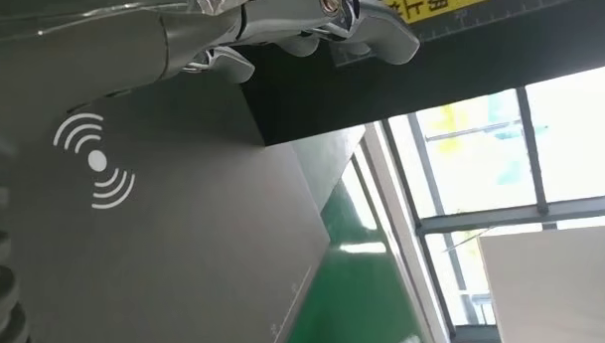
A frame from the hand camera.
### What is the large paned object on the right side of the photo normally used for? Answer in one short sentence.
It is a window, normally used to let daylight into a room.

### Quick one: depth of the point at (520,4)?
It's roughly 27.9 centimetres from the lens.

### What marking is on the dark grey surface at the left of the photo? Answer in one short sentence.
It has a white dot with curved lines on two opposite sides, like a wireless signal symbol.

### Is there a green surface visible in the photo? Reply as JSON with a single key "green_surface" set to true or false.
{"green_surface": true}

